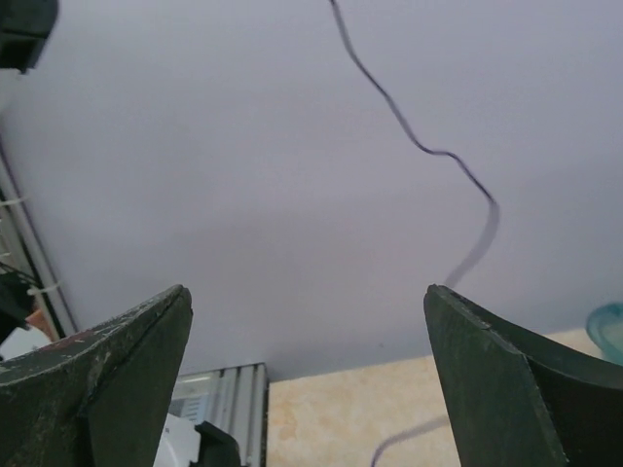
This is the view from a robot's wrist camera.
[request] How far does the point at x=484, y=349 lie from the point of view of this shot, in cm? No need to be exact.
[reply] 10cm.
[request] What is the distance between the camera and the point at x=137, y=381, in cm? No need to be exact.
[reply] 10cm.
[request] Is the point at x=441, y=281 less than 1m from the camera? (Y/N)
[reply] Y.
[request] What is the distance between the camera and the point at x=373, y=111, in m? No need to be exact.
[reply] 0.60m.
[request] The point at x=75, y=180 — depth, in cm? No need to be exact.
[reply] 61cm.
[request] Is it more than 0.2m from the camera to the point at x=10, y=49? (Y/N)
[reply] Y.
